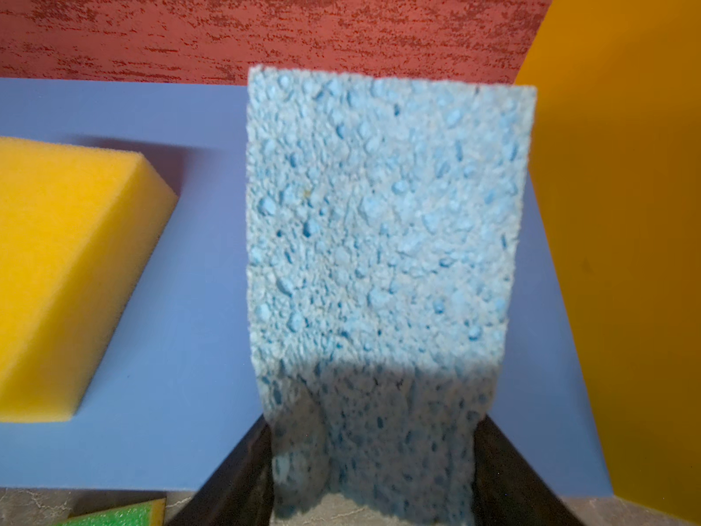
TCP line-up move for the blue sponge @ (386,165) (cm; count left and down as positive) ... [-0.6, -7.4]
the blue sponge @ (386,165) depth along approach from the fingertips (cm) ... 0.9
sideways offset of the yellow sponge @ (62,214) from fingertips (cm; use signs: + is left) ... +11.7
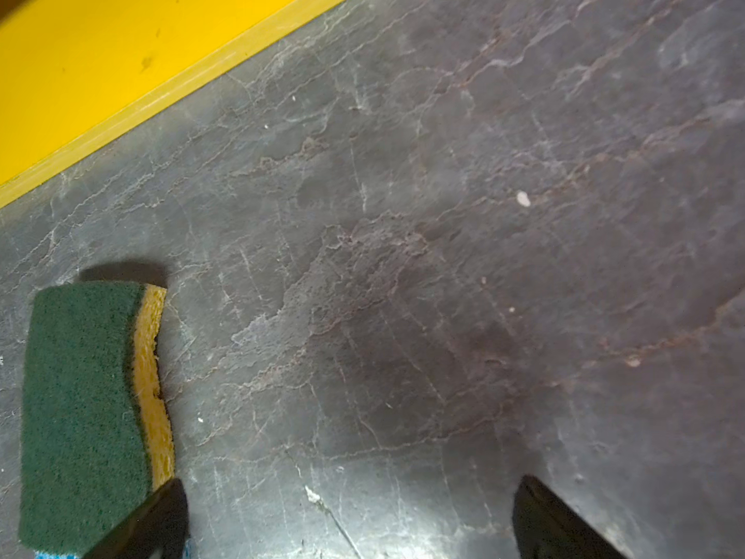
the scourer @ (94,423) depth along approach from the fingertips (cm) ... 5.3
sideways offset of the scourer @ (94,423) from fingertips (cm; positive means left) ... +10.7
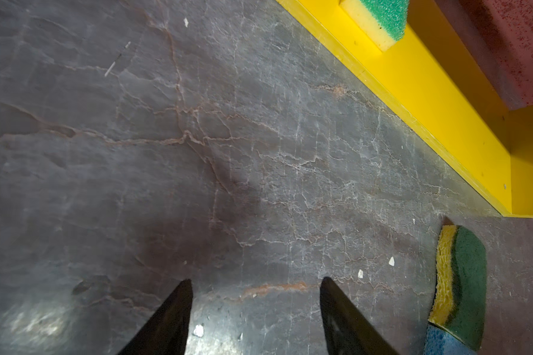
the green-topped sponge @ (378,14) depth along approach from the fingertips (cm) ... 16.8
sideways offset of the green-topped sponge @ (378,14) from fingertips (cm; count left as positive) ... -11.7
